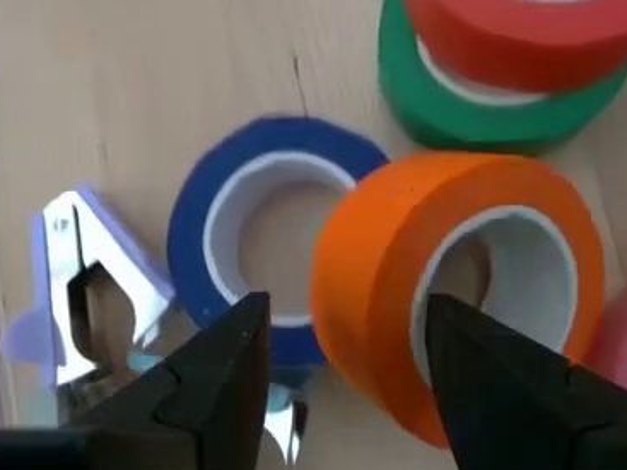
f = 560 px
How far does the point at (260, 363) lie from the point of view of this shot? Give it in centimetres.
9.1 cm.
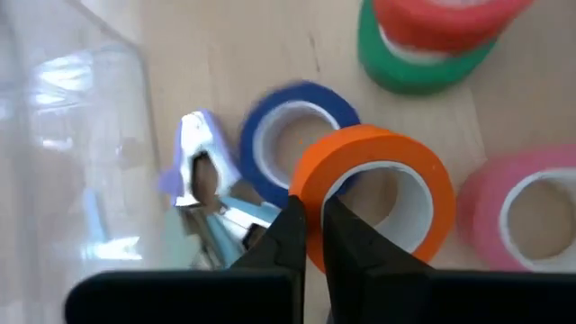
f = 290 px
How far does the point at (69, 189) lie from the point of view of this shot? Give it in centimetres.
20.3 cm.
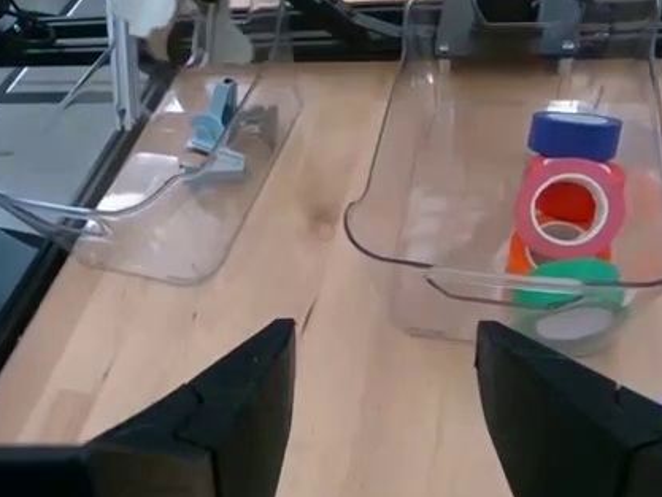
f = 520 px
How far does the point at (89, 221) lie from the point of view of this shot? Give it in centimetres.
33.7 cm.
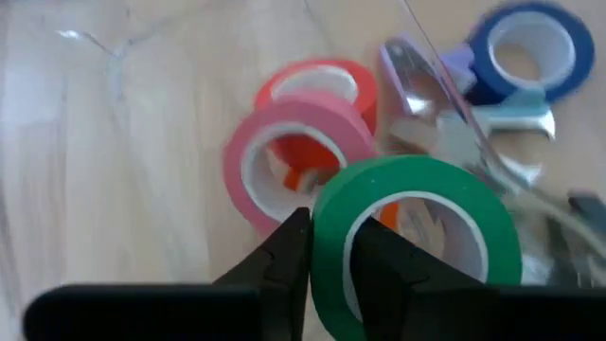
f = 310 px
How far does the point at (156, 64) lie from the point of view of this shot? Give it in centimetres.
21.0 cm.
